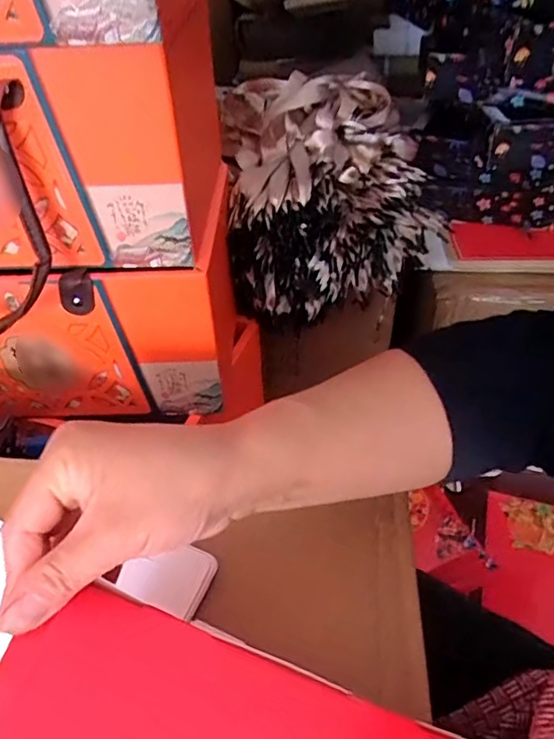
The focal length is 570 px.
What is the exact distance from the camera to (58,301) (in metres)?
0.52

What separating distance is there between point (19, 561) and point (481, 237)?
0.73m

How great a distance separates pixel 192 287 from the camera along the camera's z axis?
0.52 meters

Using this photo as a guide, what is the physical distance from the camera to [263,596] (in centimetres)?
33.3

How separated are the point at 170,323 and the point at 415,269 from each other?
0.37 meters

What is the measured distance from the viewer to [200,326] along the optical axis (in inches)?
21.65

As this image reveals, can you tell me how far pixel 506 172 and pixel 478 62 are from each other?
0.17m

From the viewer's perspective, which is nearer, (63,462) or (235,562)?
(63,462)

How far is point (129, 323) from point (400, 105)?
3.407ft

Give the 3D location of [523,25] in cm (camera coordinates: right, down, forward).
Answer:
(25.6, -35.8, 59.5)

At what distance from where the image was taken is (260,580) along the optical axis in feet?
1.11

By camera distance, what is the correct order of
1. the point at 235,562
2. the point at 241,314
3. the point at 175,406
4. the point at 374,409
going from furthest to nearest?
the point at 241,314, the point at 175,406, the point at 235,562, the point at 374,409

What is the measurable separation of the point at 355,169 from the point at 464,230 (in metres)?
0.25

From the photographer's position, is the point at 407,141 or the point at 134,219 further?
the point at 407,141

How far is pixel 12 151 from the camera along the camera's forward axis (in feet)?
1.43

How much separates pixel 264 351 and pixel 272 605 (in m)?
0.56

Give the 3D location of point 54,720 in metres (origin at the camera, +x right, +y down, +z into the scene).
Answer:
(-0.096, 0.151, 0.247)

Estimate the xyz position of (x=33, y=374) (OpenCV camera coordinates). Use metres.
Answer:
(-0.249, 0.005, 0.587)

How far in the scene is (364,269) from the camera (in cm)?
67.9

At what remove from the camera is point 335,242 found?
64.9 cm

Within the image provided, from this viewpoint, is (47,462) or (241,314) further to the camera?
(241,314)

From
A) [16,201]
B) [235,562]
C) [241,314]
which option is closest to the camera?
[235,562]

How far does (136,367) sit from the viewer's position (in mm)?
580
